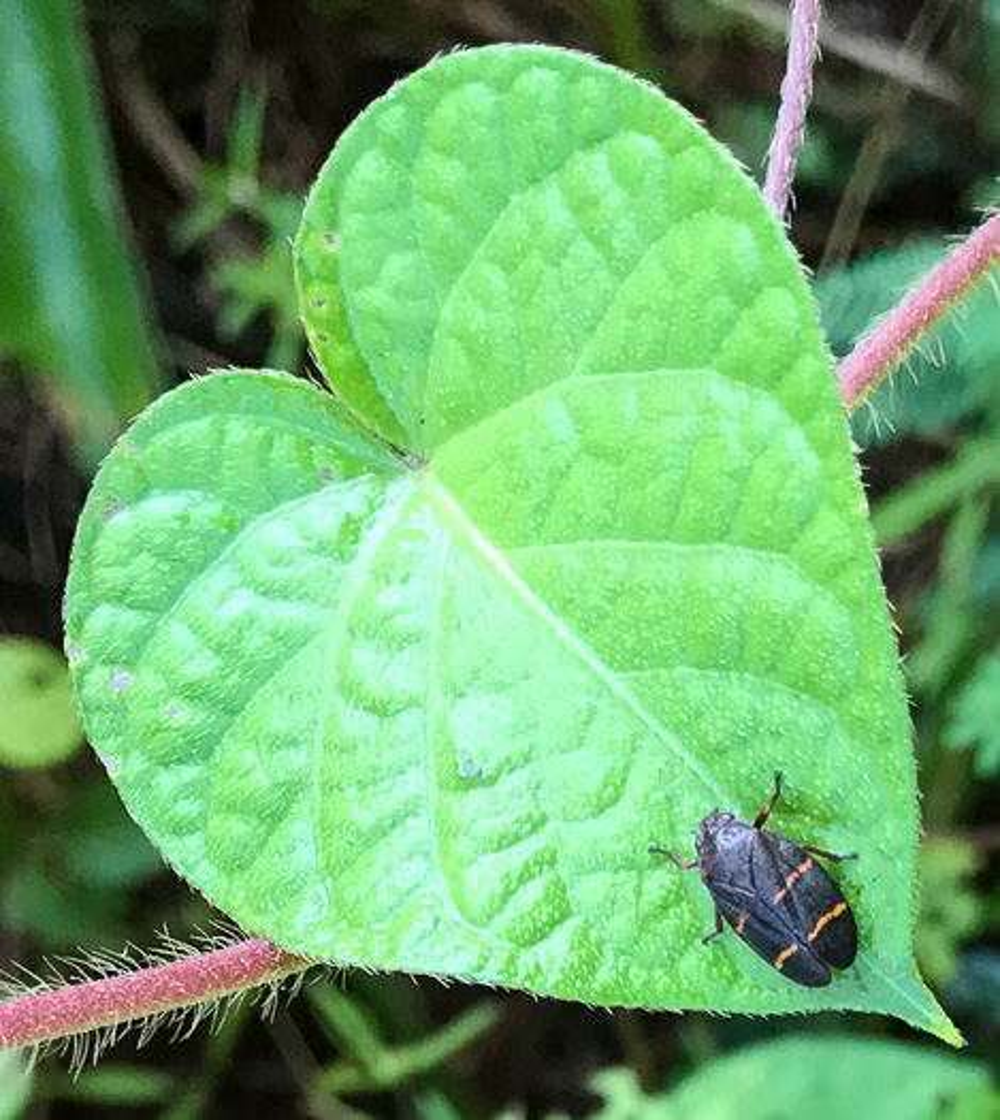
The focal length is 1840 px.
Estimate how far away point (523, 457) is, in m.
0.085
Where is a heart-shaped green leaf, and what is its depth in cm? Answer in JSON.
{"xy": [510, 568], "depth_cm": 8.4}
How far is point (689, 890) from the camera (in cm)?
7.9
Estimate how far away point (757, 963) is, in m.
0.079
